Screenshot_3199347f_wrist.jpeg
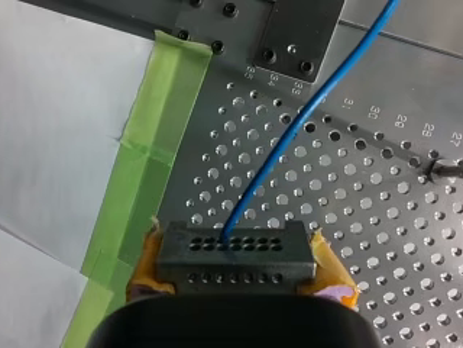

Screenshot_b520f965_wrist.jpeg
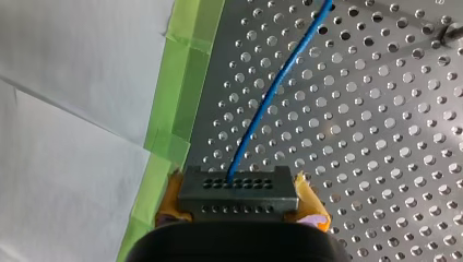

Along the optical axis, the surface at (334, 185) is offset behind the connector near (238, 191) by 19.0 cm.
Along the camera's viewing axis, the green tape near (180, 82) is 33.5 cm out.
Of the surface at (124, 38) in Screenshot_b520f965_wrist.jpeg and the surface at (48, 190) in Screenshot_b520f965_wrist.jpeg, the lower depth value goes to the surface at (124, 38) in Screenshot_b520f965_wrist.jpeg.
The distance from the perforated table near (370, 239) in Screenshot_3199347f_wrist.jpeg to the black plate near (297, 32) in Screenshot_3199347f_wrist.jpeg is 16.7 cm.
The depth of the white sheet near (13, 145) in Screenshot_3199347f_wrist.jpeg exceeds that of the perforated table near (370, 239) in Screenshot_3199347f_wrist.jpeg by 7.0 cm.
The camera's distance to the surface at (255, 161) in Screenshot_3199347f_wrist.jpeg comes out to 34.7 cm.
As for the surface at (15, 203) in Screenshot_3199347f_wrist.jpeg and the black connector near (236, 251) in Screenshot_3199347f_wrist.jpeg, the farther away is the surface at (15, 203) in Screenshot_3199347f_wrist.jpeg.
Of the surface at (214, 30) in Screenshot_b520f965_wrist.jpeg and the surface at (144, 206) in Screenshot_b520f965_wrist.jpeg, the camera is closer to the surface at (214, 30) in Screenshot_b520f965_wrist.jpeg.
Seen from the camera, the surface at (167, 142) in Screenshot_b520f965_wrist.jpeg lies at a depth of 34.9 cm.
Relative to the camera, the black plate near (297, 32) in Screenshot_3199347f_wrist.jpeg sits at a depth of 33.6 cm.
